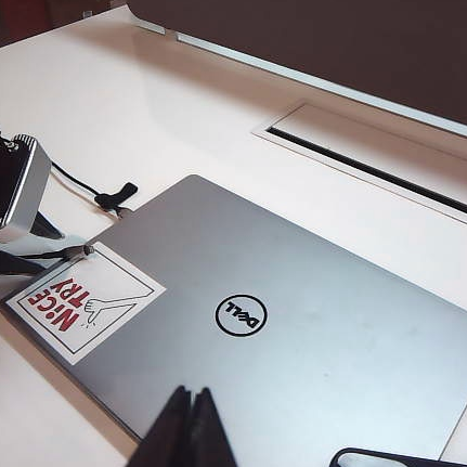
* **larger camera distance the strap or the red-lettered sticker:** strap
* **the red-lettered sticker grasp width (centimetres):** 9.1
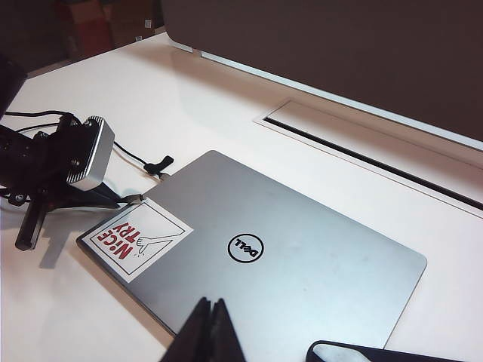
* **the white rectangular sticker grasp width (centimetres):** 9.1
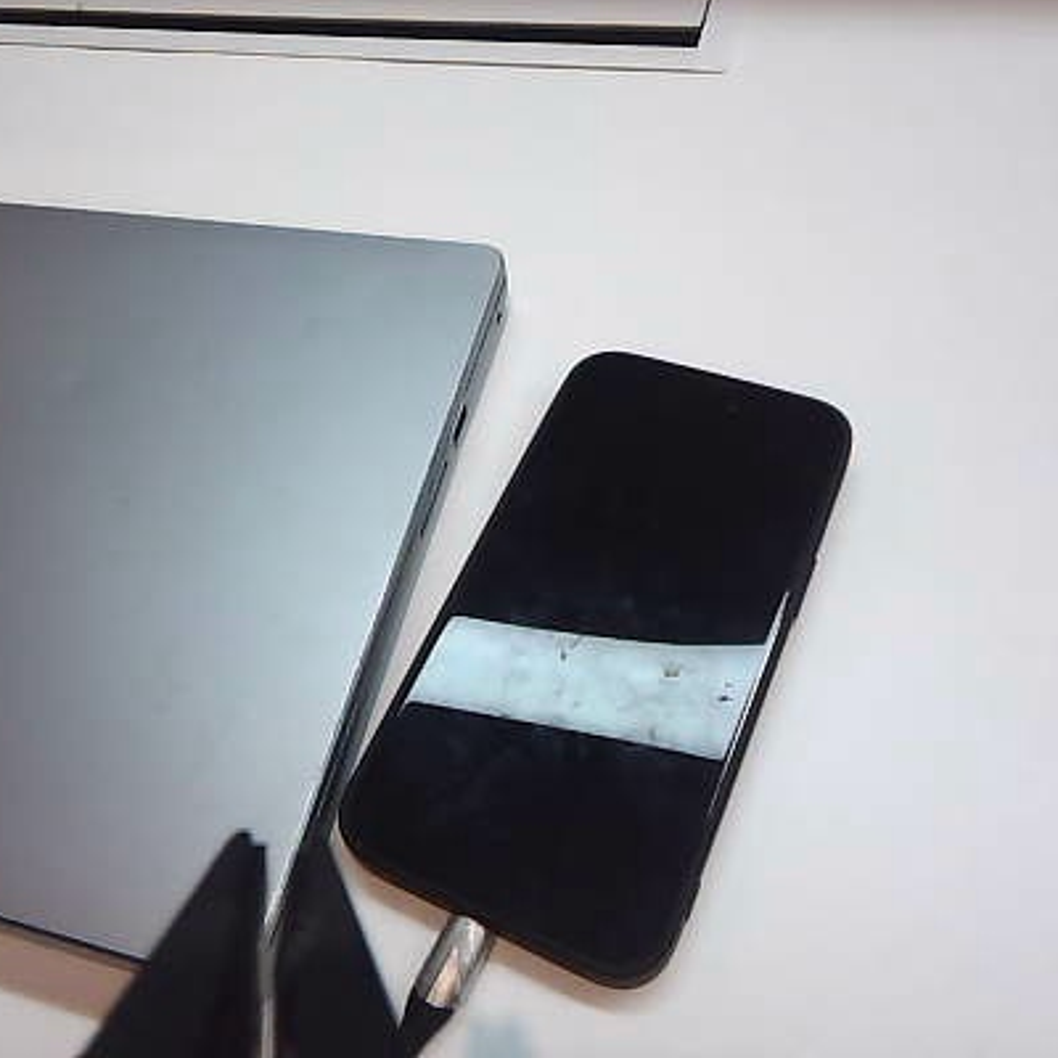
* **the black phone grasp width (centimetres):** 8.0
